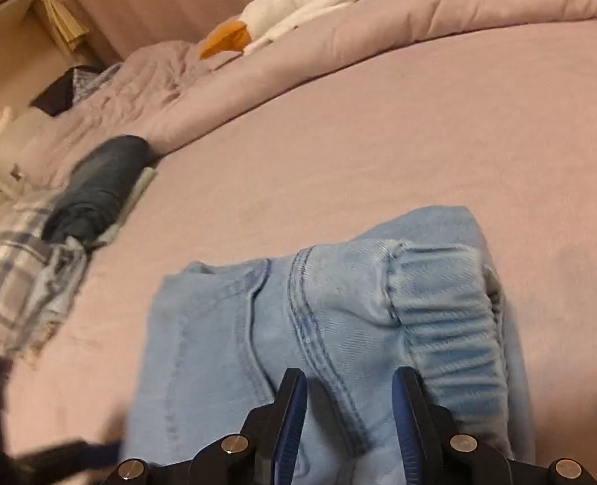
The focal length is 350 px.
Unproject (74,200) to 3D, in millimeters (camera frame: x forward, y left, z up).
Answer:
(547, 409, 88)

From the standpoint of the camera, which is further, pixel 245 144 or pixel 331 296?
pixel 245 144

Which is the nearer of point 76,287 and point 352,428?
point 352,428

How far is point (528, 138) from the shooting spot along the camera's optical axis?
20.8 cm

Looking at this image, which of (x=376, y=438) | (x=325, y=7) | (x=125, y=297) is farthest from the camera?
(x=325, y=7)

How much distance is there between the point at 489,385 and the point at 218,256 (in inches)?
10.37

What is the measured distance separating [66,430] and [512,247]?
45.4 centimetres

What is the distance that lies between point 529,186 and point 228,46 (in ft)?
2.482

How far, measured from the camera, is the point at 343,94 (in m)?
0.418

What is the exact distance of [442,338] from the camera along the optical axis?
0.338 ft

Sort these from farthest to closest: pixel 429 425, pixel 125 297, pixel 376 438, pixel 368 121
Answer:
pixel 125 297 > pixel 368 121 > pixel 376 438 > pixel 429 425

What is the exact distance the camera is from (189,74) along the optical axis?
3.266ft

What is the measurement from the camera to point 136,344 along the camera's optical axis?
0.307 metres

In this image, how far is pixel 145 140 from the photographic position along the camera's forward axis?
665 mm

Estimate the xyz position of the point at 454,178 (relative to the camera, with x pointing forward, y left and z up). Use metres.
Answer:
(0.222, -0.104, 0.046)

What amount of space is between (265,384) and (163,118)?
2.124ft

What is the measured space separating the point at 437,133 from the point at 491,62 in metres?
0.144

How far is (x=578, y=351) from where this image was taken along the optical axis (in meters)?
0.109

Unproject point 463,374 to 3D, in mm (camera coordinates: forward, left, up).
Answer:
(96, -51, -41)

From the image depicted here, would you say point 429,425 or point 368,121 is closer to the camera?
point 429,425

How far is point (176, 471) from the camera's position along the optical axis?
0.228 ft

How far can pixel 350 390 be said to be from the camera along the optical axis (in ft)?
0.391

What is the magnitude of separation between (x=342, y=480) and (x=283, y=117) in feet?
1.462
